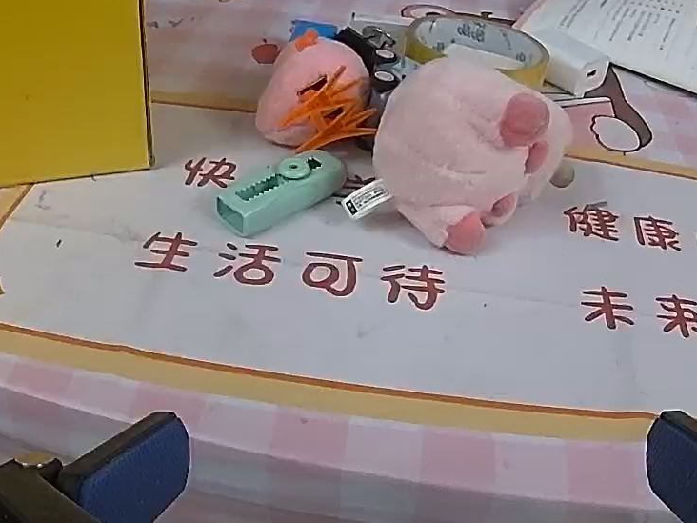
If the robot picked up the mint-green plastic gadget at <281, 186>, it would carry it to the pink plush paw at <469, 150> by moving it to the right in the frame.
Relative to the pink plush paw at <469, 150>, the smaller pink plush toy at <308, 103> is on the left in the image.
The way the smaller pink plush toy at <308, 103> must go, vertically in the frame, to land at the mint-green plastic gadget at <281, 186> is down.
